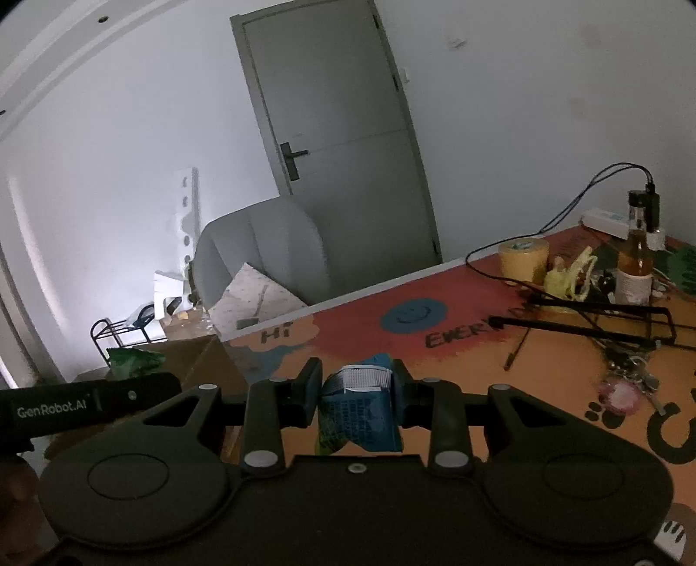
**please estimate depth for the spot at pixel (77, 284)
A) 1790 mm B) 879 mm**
A

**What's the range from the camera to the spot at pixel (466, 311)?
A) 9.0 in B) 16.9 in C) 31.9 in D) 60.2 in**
B

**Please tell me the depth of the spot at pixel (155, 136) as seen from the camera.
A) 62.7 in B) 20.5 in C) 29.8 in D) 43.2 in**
A

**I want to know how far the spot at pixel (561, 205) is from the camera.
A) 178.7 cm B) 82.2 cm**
B

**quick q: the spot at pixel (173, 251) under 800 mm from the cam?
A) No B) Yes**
A

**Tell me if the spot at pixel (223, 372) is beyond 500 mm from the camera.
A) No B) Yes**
A

